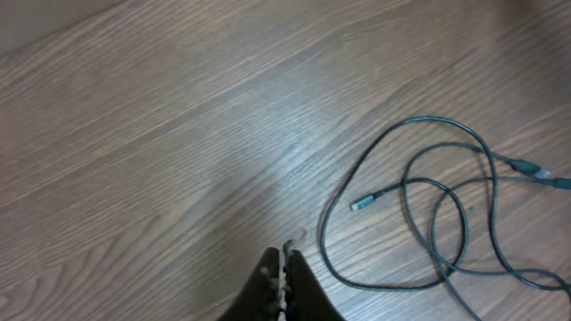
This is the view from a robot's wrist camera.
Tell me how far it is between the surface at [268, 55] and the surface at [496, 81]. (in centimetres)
About 30cm
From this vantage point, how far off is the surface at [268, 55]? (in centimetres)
About 36cm
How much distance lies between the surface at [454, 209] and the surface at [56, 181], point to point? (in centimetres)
About 47cm
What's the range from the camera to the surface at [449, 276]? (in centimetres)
About 34cm
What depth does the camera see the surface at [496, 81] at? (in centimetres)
About 37cm
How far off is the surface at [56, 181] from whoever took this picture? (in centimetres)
About 33cm
